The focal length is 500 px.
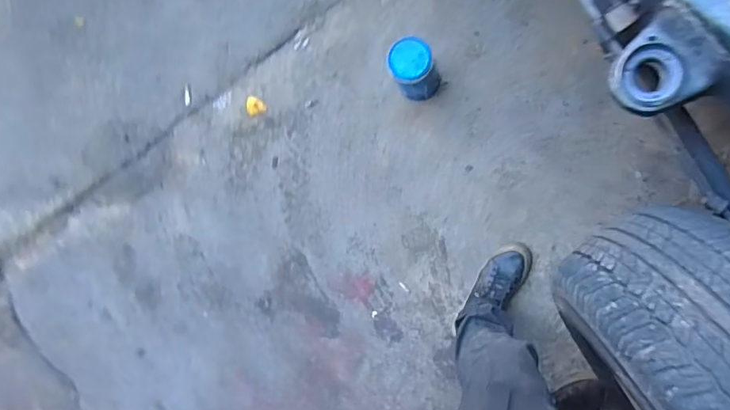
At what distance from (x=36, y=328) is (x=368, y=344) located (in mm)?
1000

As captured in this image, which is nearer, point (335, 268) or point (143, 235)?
point (335, 268)

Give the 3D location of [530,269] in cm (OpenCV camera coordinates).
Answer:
(43.0, 16.7, 123.9)

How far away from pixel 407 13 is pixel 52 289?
1.305 m

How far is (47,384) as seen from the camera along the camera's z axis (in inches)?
62.87

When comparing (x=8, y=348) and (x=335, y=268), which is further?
(x=8, y=348)

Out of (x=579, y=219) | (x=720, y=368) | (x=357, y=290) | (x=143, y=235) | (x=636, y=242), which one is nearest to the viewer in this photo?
(x=720, y=368)

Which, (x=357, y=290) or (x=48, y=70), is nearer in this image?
(x=357, y=290)

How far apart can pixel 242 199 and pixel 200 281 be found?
9.98 inches

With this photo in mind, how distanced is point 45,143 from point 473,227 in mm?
1293

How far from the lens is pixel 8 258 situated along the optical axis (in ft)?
5.491

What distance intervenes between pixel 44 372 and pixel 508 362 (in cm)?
144.0

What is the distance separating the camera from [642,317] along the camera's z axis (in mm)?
585

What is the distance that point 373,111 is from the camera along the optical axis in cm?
140.7

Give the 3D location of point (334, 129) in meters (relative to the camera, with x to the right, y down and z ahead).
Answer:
(-0.072, -0.205, 1.430)

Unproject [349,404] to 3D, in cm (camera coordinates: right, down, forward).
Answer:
(-3.6, 53.2, 132.1)

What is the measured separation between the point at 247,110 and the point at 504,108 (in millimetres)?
721

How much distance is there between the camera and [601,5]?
78.4 centimetres

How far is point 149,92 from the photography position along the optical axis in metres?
1.580

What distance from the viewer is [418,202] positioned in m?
1.335

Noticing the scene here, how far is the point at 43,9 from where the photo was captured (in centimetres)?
173.4

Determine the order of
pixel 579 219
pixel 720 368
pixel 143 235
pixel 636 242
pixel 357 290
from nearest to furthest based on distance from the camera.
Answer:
pixel 720 368
pixel 636 242
pixel 579 219
pixel 357 290
pixel 143 235

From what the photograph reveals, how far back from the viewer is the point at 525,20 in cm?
132.2
